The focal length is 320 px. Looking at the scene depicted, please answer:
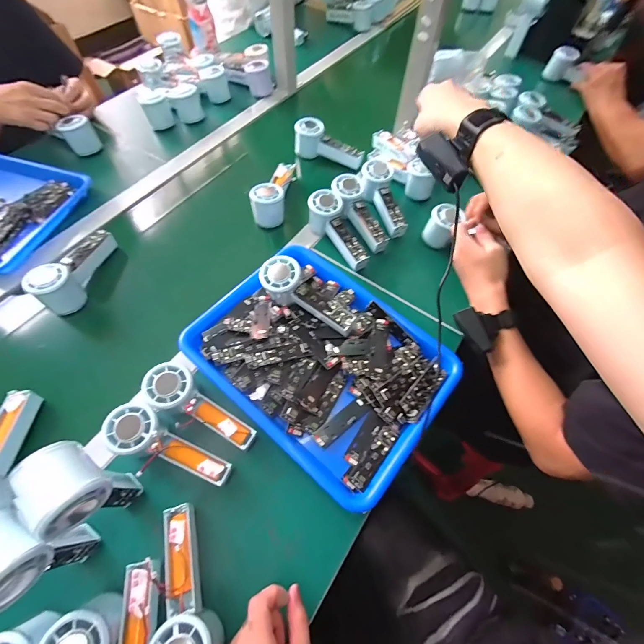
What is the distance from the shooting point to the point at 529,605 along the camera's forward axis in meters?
0.927

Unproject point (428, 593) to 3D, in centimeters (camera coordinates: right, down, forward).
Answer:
(13.3, 34.0, 40.6)

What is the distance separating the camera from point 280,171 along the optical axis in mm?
650

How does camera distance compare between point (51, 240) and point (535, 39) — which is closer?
point (51, 240)

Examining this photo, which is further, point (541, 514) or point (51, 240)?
point (541, 514)

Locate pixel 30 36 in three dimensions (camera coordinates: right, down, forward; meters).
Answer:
(-0.690, -0.677, 0.769)

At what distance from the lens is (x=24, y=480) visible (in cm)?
27.2

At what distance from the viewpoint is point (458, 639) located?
360 mm

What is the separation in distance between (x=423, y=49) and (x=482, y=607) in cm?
86.9

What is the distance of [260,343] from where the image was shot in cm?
45.1

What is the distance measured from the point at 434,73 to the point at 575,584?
1.383 m

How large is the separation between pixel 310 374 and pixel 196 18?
955 millimetres

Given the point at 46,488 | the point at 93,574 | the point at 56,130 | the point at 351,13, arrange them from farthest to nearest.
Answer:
the point at 351,13, the point at 56,130, the point at 93,574, the point at 46,488

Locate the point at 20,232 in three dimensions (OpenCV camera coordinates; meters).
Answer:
(-0.550, -0.163, 0.592)

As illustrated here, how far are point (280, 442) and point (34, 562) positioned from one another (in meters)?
0.233

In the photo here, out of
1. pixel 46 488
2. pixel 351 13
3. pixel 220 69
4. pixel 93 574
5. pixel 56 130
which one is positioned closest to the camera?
pixel 46 488

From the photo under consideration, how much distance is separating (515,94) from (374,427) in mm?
854

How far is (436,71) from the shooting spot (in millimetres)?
655

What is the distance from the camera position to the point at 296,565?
38.0 centimetres

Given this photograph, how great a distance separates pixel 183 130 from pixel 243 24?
20.78 inches

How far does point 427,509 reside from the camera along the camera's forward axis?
1.024m

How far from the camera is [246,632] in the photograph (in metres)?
0.294

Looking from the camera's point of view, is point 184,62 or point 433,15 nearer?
point 433,15
